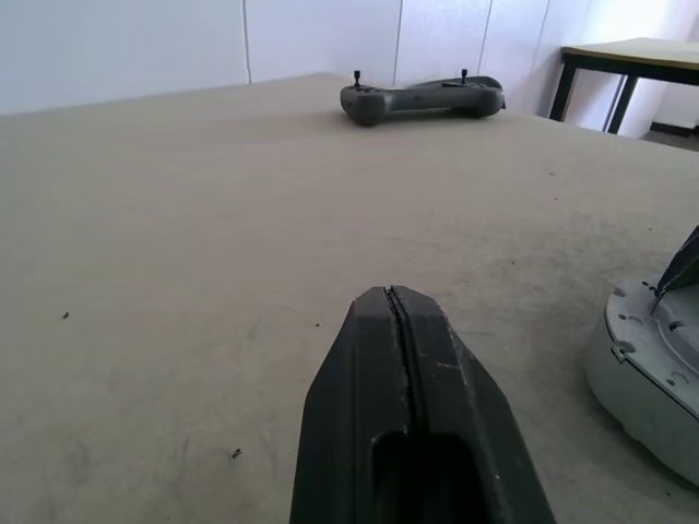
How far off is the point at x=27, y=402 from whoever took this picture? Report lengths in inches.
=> The camera is separated from the point at x=27, y=402 by 6.1 inches.
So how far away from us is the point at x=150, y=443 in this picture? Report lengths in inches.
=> The point at x=150, y=443 is at a depth of 5.6 inches.
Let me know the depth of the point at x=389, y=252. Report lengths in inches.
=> The depth of the point at x=389, y=252 is 10.1 inches.
